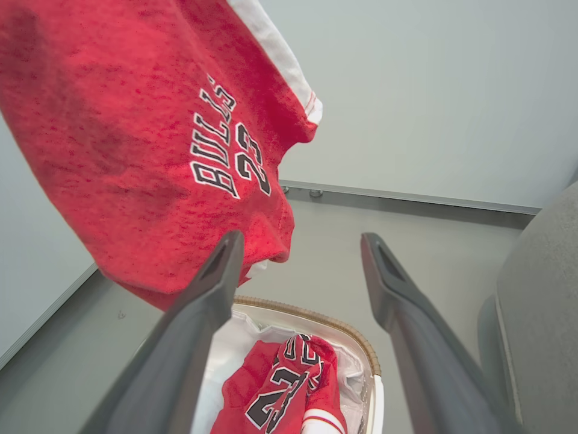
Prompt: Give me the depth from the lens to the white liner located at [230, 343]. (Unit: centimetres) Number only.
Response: 46

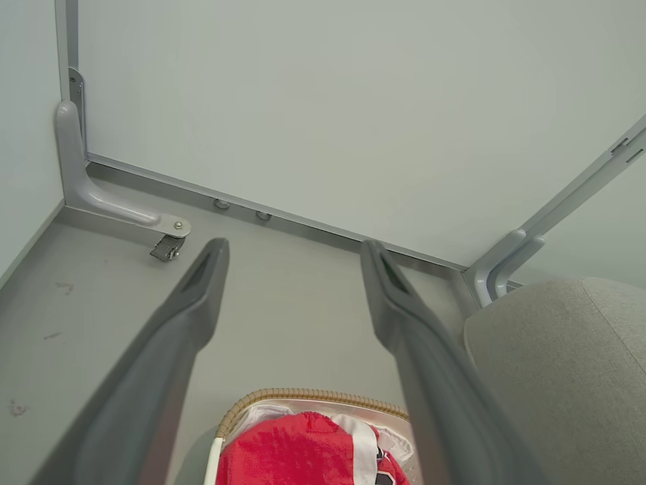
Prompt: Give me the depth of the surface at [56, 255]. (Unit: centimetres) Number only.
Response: 50

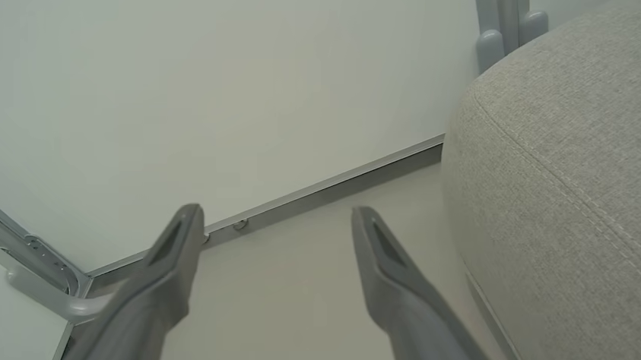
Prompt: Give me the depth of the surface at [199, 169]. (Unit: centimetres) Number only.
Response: 69

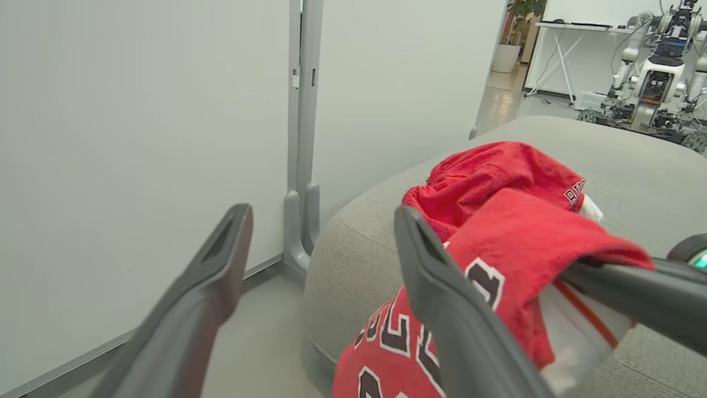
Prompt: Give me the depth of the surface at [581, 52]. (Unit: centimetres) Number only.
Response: 326

